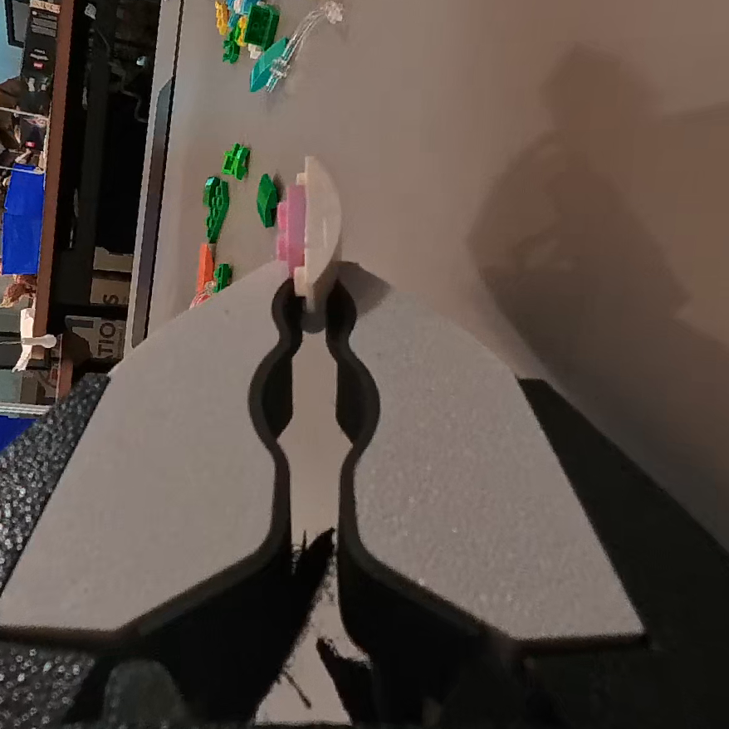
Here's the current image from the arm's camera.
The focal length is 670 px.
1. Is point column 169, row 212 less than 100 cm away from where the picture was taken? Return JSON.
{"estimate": true}
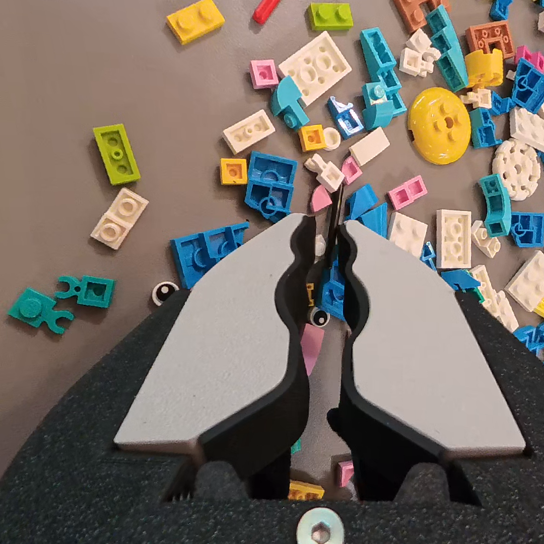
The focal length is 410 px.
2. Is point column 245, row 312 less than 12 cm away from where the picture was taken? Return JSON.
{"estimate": true}
